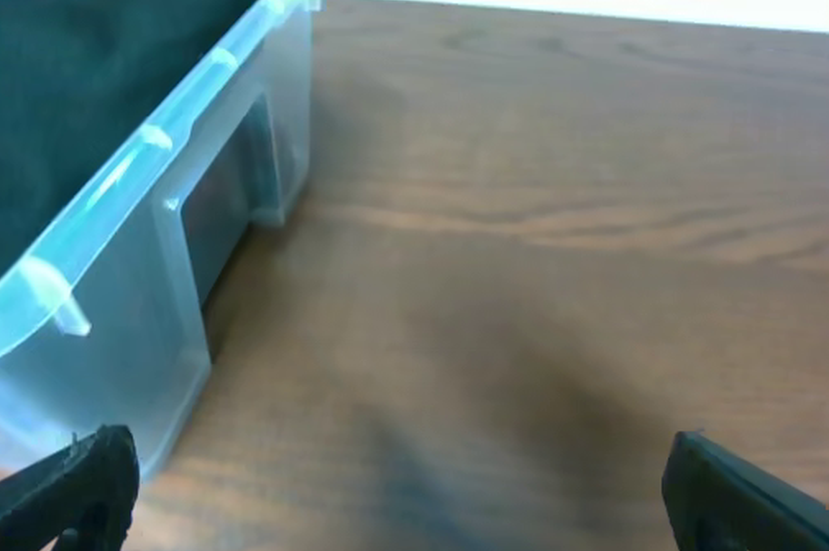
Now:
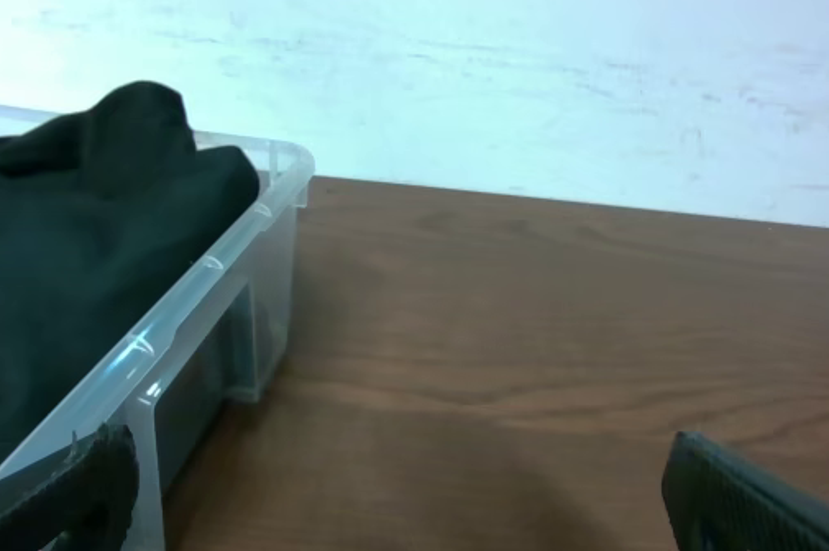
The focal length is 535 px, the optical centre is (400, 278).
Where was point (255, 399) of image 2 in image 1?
[280, 222]
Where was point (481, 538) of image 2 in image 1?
[506, 343]
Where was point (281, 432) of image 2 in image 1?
[309, 251]
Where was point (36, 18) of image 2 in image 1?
out of view
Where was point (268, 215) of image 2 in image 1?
[279, 11]
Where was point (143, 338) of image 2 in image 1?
[159, 130]
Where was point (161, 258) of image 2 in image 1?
[168, 53]
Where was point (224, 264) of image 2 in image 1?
[237, 59]
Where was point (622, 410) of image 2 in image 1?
[653, 229]
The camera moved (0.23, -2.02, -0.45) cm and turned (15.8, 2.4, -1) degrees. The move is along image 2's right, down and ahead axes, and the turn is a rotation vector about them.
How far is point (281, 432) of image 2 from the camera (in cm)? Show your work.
Match in image 1: (309, 251)
Lens distortion: small
Without the rotation = (309, 251) rotated by (-15.8, -2.4, 1) degrees = (282, 399)
Parallax in y = 399 - 432 = -33 px
Pixels from centre = 399 - 278 = 121 px
Depth = (focal length · move down - pixels from centre · move ahead) / parallax = (535 · (-2.02) - 121 · (-0.45)) / (-33) = (-1080.7 - (-54.45)) / (-33) = -1026.25 / (-33) = 31.1 cm
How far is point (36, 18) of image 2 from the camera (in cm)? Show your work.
Match in image 1: out of view, so can't triangulate
Depth by eye ≈ 55.6 cm
